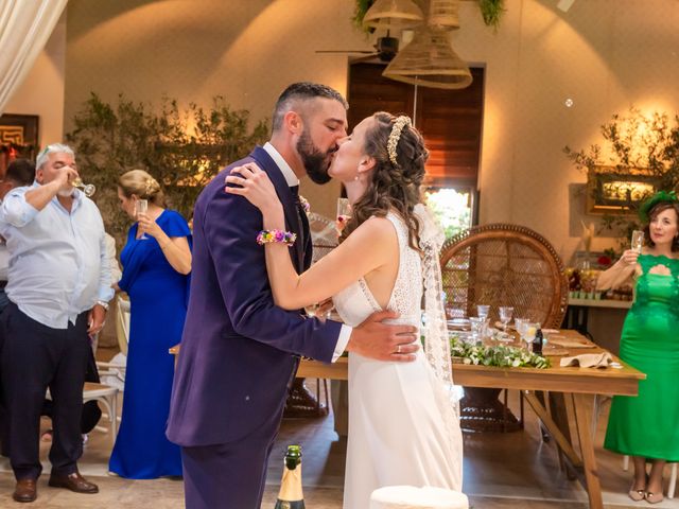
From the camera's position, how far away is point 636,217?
1047cm

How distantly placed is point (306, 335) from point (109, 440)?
4.16 metres

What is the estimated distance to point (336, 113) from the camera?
251 centimetres

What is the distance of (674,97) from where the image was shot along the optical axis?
1059cm

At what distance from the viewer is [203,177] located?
10453mm

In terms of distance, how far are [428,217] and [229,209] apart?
75cm

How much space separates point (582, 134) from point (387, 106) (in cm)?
214

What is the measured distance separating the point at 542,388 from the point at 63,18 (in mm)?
8044

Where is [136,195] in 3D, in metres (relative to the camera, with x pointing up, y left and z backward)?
(0.32, 1.09, -5.31)

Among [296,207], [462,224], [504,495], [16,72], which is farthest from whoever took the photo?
[462,224]

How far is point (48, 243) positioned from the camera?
475 cm

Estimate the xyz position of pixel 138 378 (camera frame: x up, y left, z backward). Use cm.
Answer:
(-66, 108, -531)

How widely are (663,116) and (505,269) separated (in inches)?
194

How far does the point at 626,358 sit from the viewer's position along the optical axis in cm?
555

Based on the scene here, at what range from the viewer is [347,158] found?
2.65 m

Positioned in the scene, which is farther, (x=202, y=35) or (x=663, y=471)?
(x=202, y=35)

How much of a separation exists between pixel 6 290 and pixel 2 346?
0.28 m

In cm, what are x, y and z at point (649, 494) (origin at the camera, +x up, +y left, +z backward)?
(-127, -164, -523)

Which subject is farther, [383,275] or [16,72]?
[16,72]

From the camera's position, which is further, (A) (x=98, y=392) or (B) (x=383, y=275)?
(A) (x=98, y=392)

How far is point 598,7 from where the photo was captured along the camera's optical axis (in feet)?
35.1

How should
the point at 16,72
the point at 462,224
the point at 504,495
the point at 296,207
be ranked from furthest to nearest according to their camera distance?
the point at 462,224
the point at 504,495
the point at 16,72
the point at 296,207

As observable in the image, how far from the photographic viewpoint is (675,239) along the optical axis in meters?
5.54
